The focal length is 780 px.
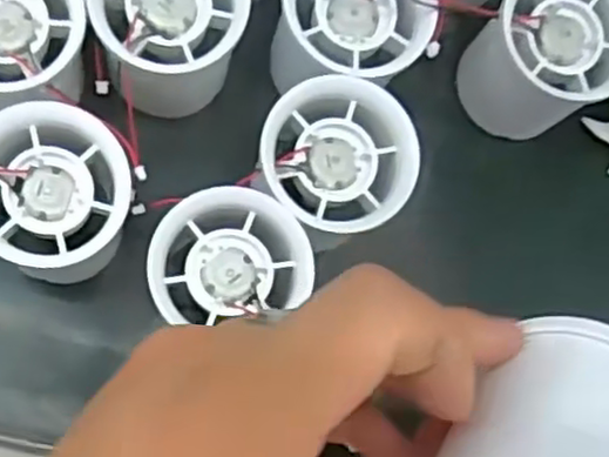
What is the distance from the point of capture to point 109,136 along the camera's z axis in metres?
0.277

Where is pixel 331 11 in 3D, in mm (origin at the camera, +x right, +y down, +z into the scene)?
(9, -79, 312)

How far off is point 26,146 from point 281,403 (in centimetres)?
17.0

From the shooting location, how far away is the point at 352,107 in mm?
301

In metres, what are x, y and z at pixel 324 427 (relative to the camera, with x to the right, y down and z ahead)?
(0.004, 0.039, 0.150)

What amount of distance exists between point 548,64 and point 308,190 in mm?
107

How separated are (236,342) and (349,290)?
0.025 meters

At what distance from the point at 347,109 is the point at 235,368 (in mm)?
167

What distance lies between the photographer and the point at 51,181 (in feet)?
0.906

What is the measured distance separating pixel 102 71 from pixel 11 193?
0.059m

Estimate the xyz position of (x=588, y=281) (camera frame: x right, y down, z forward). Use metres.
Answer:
(0.129, 0.026, 0.372)

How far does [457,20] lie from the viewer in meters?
0.368

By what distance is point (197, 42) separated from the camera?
29.4 cm

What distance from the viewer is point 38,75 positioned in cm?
27.7

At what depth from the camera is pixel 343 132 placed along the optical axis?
298 mm

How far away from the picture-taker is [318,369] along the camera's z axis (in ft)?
0.489

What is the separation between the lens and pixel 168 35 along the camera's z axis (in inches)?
11.57
